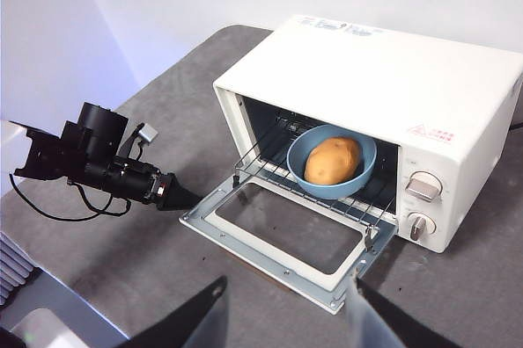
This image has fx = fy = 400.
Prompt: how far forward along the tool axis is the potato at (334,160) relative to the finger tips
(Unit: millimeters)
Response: 386 millimeters

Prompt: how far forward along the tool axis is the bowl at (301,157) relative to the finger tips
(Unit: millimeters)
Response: 431 millimeters

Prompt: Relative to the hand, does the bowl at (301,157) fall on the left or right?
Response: right

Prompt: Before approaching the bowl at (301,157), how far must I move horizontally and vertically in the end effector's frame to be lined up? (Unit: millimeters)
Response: right 19 millimeters, down 61 millimeters

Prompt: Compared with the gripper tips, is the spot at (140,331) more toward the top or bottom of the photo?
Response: bottom

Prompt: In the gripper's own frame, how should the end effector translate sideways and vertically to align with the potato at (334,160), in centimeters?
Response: right 6.0 centimeters, down 5.4 centimeters

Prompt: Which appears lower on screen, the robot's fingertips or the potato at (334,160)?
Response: the robot's fingertips

